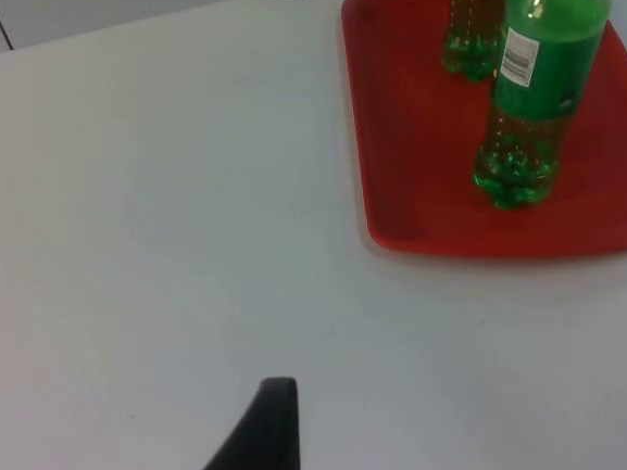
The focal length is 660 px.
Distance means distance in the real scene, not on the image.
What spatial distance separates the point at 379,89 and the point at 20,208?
328 mm

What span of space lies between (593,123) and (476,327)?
23.6 centimetres

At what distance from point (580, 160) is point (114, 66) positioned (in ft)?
1.46

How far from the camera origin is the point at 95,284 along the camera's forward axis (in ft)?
1.62

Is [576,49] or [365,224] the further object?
[365,224]

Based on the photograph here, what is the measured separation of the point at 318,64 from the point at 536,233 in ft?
0.92

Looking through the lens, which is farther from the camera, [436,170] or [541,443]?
[436,170]

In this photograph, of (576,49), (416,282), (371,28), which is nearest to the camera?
(576,49)

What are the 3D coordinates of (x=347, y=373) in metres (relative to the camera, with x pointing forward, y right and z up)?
(0.434, 0.022, -0.091)

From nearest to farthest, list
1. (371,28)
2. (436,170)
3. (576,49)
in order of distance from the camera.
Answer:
(576,49) < (436,170) < (371,28)

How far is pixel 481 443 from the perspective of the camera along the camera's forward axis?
400 mm

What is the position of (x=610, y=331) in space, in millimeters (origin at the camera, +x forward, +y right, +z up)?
(443, 196, -64)

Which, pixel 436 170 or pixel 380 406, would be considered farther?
pixel 436 170

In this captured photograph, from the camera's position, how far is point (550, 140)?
18.42 inches

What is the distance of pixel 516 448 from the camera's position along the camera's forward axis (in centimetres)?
39.6

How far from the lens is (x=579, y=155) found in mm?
547

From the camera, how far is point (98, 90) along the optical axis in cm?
64.6

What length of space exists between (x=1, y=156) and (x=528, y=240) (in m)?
0.45

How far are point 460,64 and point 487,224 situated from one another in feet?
0.59

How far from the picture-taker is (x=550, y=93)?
425 millimetres

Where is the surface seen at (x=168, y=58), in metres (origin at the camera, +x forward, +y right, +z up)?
(0.674, -0.145, 0.178)

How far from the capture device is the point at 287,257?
49.9 cm

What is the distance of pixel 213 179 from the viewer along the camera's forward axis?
1.830 feet
